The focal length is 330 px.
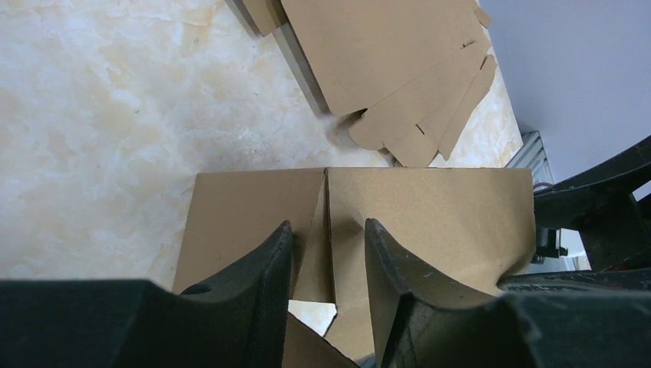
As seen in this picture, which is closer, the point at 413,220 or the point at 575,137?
the point at 413,220

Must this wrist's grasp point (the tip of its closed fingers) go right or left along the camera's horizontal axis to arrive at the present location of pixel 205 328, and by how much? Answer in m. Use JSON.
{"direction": "left", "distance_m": 0.018}

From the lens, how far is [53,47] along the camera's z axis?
293mm

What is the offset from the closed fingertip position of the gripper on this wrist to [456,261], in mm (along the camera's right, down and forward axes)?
(73, 26, 44)

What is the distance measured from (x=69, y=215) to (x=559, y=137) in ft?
2.93

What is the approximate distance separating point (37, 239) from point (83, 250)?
0.04 meters

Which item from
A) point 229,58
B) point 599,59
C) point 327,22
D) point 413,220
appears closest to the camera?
point 413,220

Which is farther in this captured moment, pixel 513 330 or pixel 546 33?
pixel 546 33

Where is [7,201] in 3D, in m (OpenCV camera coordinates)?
(-0.273, 0.015, 0.277)

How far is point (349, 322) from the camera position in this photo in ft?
0.52

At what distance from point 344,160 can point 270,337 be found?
0.39 meters

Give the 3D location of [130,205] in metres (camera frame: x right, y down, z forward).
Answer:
(-0.199, 0.021, 0.326)

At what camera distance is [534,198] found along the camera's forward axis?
0.816ft

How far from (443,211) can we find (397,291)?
0.12 meters

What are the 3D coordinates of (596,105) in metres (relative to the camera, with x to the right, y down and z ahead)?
(0.536, -0.159, 0.662)

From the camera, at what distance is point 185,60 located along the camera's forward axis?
0.35 meters

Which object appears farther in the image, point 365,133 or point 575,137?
point 575,137

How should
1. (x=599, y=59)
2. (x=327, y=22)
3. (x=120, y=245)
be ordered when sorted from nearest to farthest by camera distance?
(x=120, y=245) → (x=327, y=22) → (x=599, y=59)

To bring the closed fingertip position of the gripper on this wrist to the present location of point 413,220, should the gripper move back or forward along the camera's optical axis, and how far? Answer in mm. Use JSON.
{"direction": "forward", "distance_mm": 24}

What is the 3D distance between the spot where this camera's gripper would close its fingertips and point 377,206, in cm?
2.6

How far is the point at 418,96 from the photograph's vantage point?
521 millimetres

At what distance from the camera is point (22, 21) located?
0.925 feet

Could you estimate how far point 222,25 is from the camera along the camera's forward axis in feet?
1.23

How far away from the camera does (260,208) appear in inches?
6.99

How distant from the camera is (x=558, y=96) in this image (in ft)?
2.30

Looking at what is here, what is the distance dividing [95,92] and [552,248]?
0.62 meters

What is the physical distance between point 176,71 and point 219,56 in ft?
0.17
